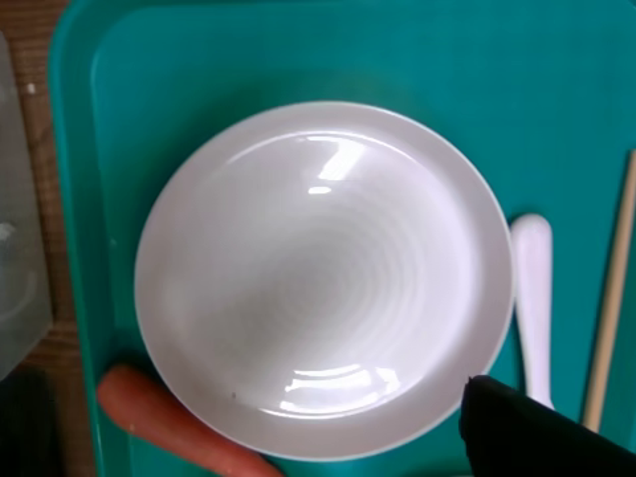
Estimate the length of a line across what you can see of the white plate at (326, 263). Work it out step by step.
Real size ≈ 18.4 cm
Edge pixels: (135, 280), (513, 280)
Size in pixels = 513 - 135 = 378 px
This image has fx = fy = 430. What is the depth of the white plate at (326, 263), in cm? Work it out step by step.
Depth = focal length × real size / size in pixels = 430 × 18.4 / 378 = 20.9 cm
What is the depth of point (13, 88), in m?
0.214
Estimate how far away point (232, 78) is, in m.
0.211
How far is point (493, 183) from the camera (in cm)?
21.7
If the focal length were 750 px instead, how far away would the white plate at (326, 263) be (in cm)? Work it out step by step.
Depth = focal length × real size / size in pixels = 750 × 18.4 / 378 = 36.5 cm
